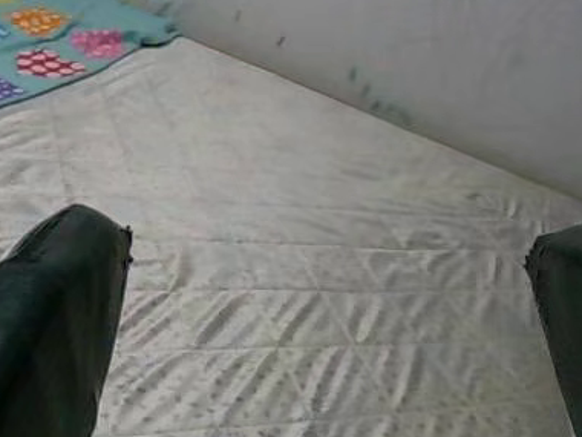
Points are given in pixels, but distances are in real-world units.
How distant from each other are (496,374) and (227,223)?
0.374 m

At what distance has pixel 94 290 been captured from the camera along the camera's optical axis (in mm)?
83

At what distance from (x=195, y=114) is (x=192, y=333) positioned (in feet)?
1.766

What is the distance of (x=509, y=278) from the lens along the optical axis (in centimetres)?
88.5

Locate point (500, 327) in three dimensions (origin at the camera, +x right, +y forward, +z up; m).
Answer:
(0.260, 0.782, -0.136)

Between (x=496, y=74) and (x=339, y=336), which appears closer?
(x=339, y=336)

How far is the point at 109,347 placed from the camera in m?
0.094

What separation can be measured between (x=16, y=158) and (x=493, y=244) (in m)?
0.697

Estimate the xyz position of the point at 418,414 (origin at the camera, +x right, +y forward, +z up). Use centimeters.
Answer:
(12.6, 62.0, -19.4)

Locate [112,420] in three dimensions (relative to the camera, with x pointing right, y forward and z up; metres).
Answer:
(-0.149, 0.517, -0.169)

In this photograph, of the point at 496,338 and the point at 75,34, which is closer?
the point at 496,338

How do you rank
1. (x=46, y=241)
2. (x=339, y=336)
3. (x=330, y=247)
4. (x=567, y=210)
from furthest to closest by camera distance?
(x=567, y=210)
(x=330, y=247)
(x=339, y=336)
(x=46, y=241)

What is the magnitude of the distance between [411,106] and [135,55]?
1.860ft

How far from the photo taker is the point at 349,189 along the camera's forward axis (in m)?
0.983

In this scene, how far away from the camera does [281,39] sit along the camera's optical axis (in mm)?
1356

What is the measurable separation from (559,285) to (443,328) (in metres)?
0.678

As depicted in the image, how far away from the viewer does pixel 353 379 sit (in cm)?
63.5

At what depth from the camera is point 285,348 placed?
646mm

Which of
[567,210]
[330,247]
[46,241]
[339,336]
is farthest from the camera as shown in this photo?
[567,210]

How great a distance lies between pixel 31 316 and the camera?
66 mm

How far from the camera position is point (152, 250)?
2.368 ft

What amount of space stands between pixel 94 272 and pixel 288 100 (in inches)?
46.59
